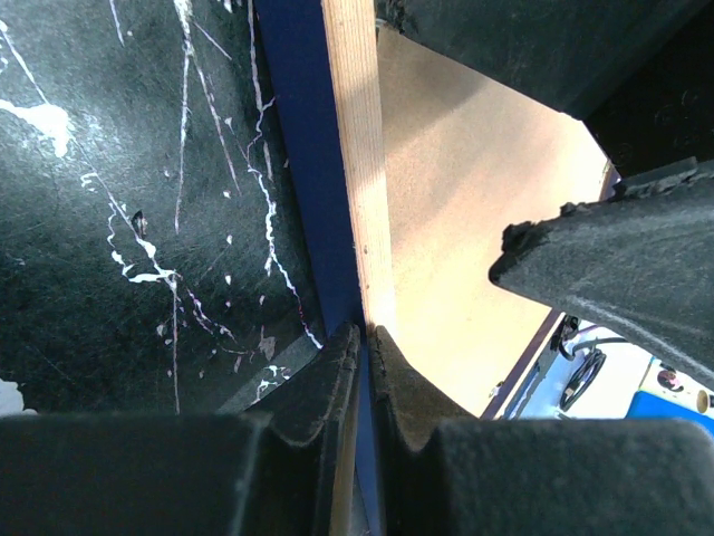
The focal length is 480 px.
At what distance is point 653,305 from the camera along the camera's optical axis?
75mm

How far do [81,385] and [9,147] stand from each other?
0.049 m

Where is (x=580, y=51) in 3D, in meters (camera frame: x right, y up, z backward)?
(0.059, 0.057, -0.126)

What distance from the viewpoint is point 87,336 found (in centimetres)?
9.5

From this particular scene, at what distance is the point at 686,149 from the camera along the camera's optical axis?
124 mm

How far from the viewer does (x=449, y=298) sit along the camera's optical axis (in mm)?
224

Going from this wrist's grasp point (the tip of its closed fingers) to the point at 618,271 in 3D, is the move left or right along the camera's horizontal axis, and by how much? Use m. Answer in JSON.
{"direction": "right", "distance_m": 0.035}

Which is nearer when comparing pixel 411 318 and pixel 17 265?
pixel 17 265

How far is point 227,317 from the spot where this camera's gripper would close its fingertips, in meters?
0.044

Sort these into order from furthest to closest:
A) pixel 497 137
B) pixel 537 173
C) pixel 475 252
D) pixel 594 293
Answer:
1. pixel 537 173
2. pixel 475 252
3. pixel 497 137
4. pixel 594 293

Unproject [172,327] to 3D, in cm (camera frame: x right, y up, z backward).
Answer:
(-4.2, -1.4, -11.1)

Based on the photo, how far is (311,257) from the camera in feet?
0.456

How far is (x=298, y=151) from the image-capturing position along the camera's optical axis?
11.6 cm

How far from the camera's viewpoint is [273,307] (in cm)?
13.7

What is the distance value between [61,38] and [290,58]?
42mm

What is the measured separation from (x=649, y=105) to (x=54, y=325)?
15.5 centimetres

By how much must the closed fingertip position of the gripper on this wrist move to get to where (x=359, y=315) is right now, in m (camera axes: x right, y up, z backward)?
(-0.001, 0.005, 0.008)

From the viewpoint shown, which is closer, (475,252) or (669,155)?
(669,155)

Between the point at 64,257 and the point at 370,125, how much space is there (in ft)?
0.224

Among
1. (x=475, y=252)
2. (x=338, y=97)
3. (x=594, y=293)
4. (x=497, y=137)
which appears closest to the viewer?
(x=594, y=293)

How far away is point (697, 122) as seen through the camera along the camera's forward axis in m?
0.122

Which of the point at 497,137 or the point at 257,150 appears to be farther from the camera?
the point at 497,137

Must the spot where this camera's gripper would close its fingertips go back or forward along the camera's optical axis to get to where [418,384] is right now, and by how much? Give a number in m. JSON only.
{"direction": "back", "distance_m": 0.057}

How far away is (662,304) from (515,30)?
0.077 m

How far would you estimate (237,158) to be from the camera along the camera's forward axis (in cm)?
10.7

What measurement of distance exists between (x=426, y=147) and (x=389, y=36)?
43 mm

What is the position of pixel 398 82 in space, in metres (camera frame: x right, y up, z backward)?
(0.012, 0.052, -0.134)
